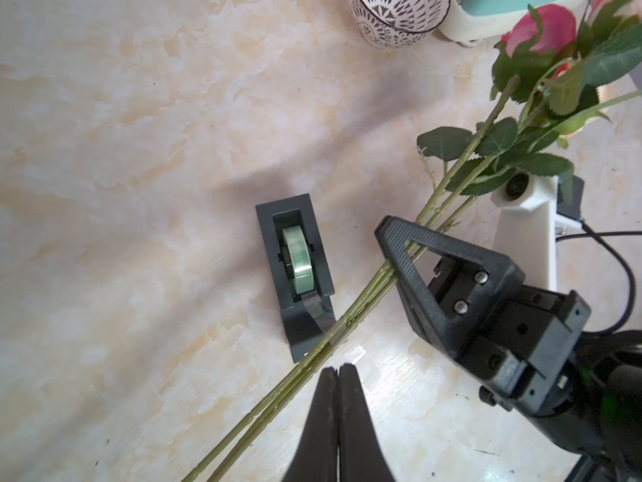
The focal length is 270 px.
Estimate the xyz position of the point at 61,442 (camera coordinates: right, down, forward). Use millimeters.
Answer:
(-188, 137, 210)

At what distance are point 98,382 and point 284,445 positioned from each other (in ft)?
0.51

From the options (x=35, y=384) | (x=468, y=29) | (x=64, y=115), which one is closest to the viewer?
(x=35, y=384)

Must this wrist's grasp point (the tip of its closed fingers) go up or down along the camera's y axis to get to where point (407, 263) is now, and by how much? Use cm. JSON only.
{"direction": "up", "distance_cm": 3.5}

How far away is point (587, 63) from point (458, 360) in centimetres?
16.9

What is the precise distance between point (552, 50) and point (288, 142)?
0.21 meters

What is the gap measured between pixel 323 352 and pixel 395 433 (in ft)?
0.57

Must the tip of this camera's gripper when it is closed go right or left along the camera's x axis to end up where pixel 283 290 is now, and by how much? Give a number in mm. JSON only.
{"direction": "left", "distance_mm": 32}

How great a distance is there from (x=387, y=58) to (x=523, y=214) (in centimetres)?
23.6

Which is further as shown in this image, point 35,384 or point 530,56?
point 35,384

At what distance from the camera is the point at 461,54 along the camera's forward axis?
0.34 m

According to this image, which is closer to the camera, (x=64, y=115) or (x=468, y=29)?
(x=64, y=115)

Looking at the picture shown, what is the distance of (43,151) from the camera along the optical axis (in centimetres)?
22.7

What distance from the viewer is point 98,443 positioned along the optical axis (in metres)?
0.21

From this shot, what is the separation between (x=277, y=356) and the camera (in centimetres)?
24.8

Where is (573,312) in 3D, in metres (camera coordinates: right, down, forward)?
(0.131, 0.035, 0.134)

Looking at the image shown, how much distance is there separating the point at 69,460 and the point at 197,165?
0.23 metres

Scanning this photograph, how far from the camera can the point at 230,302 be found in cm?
24.5

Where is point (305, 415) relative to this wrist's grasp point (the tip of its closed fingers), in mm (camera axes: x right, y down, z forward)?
(-18, 99, 150)

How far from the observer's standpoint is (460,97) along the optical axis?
32.9cm

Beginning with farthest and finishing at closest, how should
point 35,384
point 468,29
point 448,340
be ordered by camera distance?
point 468,29 > point 35,384 > point 448,340

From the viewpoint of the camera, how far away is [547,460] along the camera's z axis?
0.30 metres

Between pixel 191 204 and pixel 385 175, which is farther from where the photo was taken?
pixel 385 175

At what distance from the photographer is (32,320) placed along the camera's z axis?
214mm

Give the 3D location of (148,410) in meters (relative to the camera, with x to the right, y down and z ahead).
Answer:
(-0.135, 0.124, 0.223)

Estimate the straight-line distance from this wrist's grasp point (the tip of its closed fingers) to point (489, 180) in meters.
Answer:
0.16

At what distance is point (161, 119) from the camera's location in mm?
250
